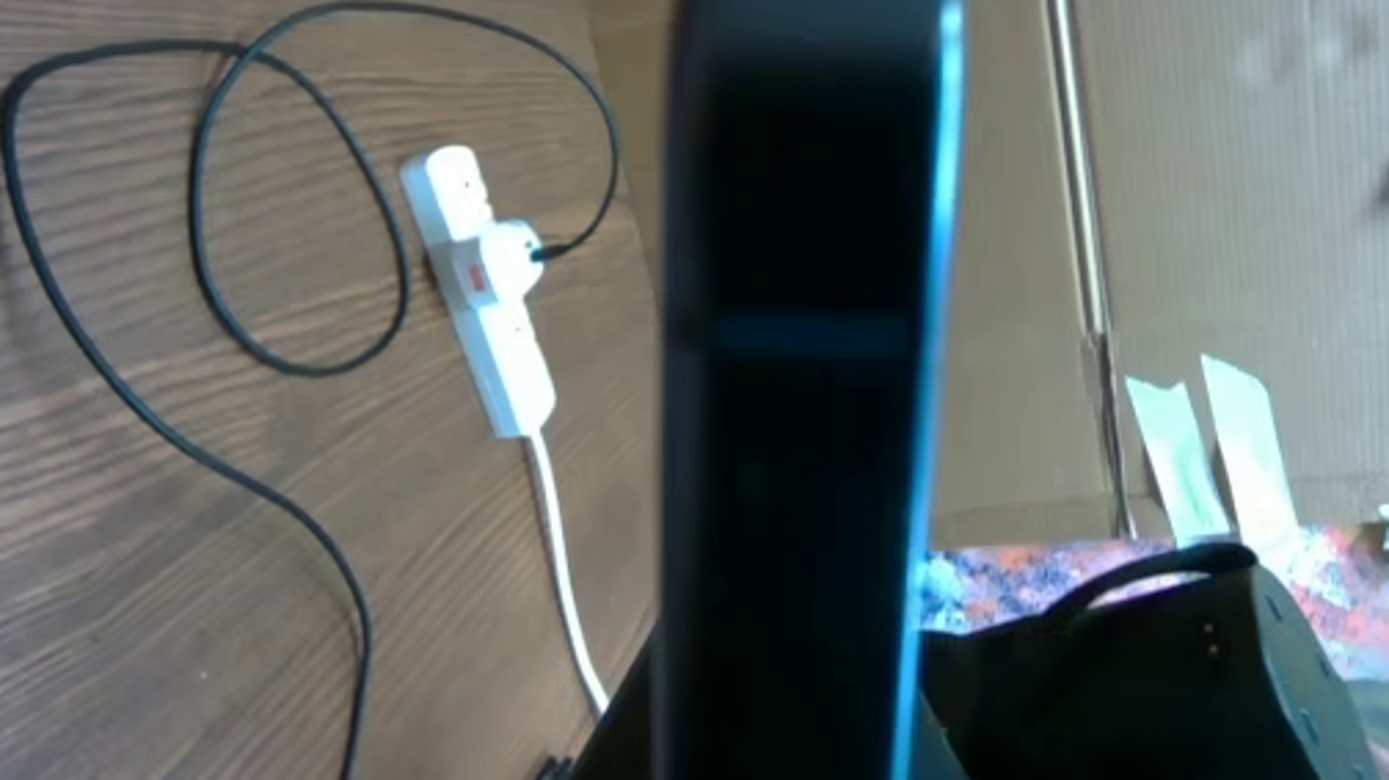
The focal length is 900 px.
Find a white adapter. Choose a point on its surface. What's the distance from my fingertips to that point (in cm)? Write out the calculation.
Where the fingertips would meet: pixel (723, 660), depth: about 9.5 cm
White adapter: pixel (483, 246), depth: about 57.5 cm
Forward = object depth - fingertip depth = 57.5 - 9.5 = 48.0 cm
Right of the fingertips: about -15.9 cm
Down from the fingertips: about -9.6 cm
Distance = sqrt(forward^2 + right^2 + down^2) = sqrt(48.0^2 + (-15.9)^2 + (-9.6)^2) = 51.5 cm
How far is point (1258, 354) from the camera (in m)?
0.832
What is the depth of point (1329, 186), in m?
0.775
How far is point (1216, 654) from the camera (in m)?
0.186
